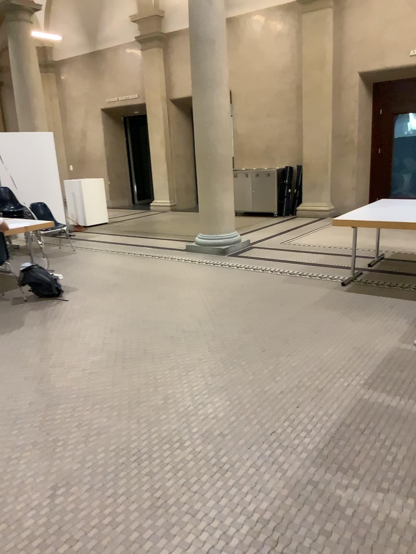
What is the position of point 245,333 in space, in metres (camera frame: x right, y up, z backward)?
(0.31, -0.52, -3.81)

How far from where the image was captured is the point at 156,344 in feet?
12.1

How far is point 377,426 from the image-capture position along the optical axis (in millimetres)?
2459

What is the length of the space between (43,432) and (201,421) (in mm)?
891

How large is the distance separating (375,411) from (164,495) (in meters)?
1.28

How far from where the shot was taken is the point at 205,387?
2.98 m

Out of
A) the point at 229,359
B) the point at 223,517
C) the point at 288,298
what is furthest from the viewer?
the point at 288,298

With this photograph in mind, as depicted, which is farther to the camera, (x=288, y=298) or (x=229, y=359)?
(x=288, y=298)

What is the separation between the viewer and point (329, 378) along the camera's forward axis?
299cm

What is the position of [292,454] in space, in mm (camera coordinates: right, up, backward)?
(424, -912, -2283)

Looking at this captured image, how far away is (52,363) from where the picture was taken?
345 centimetres

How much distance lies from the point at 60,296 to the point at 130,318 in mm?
1129

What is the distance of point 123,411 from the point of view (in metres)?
2.75

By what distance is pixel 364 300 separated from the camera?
4391 mm

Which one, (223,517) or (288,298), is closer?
(223,517)

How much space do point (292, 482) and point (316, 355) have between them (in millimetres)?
1361

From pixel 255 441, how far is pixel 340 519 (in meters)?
0.61

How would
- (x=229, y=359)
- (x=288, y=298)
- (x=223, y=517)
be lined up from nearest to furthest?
1. (x=223, y=517)
2. (x=229, y=359)
3. (x=288, y=298)

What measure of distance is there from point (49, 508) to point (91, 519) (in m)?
0.21

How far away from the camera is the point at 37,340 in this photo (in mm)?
3910

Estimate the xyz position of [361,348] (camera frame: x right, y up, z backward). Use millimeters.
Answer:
(1144, -574, -3400)

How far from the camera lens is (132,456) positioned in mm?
2336
